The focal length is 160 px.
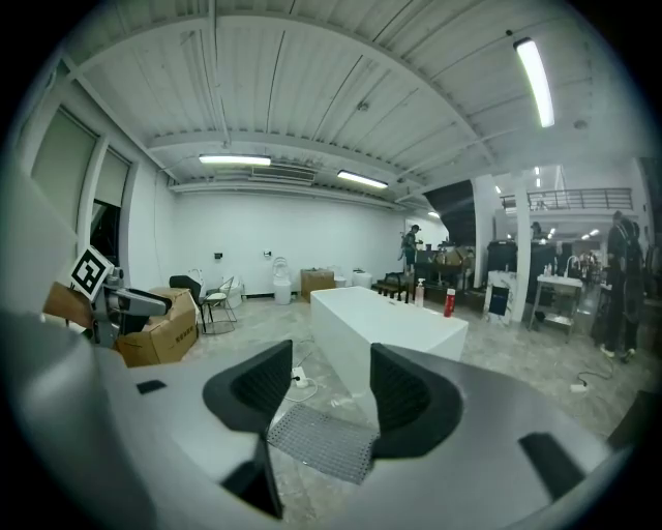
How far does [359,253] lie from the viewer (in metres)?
4.53

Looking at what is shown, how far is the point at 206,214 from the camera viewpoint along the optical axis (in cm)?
288.0

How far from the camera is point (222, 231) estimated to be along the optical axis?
3.07 metres

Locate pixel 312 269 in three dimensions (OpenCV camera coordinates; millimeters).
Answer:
(-498, 16, 3763)

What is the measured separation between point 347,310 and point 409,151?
2.98m

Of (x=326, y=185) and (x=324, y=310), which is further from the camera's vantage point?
(x=326, y=185)

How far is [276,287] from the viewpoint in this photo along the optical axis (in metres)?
3.06

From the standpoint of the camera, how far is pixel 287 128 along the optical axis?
1804 millimetres

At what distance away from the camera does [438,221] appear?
583.7cm

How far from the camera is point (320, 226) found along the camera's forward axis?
157.31 inches

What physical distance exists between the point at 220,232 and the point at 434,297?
5.16m

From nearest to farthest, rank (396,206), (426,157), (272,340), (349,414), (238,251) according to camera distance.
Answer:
(349,414) → (272,340) → (426,157) → (238,251) → (396,206)

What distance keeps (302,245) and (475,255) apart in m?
4.32

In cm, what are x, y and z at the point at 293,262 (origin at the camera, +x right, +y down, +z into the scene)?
(-98.9, -16.3, 377.2)

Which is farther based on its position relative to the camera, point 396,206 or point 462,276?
point 396,206

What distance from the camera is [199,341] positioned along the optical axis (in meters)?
1.49

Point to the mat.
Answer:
(323, 439)

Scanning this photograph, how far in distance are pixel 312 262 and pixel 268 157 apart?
253.4cm
